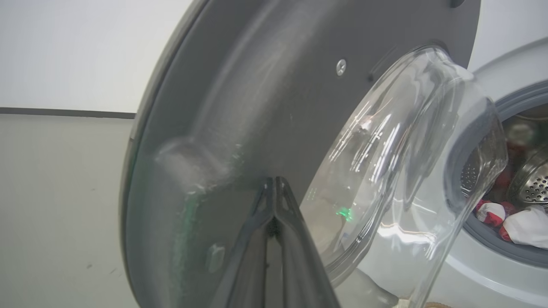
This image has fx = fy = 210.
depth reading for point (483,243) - 38.4 cm
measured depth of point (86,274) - 48.3 cm
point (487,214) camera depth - 40.7 cm
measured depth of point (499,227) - 39.0 cm
